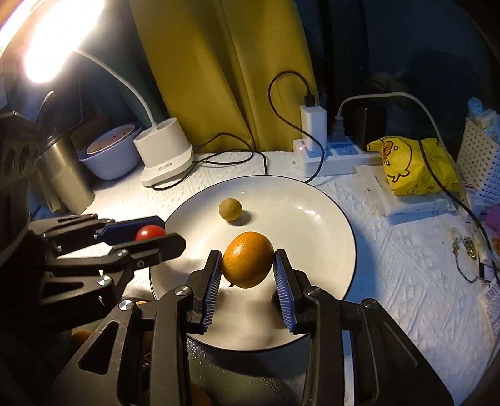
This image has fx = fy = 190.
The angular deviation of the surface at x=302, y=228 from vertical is 73 deg.
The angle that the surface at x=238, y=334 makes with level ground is 44 deg.
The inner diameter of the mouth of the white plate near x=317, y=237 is 16.3 centimetres.
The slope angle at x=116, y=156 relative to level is 65 deg.
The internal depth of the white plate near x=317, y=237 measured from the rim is 2.4 centimetres.
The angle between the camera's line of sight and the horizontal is 41 deg.
